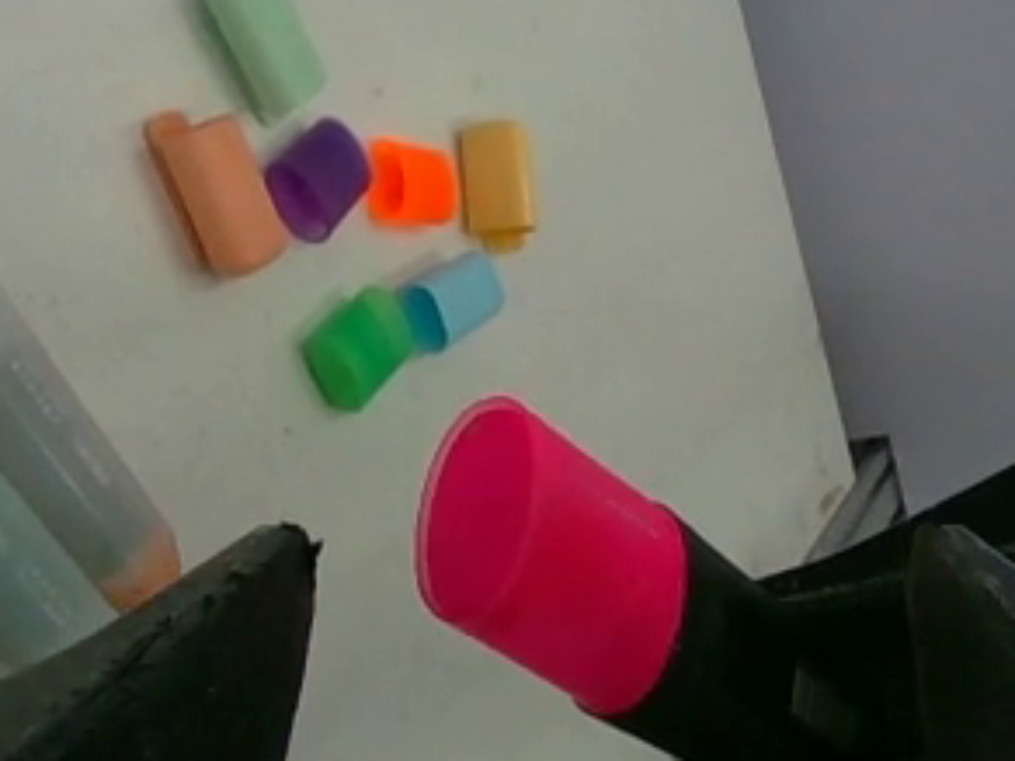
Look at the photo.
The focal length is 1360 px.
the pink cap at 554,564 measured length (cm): 3.6
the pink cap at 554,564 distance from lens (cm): 15.2
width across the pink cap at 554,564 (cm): 2.4
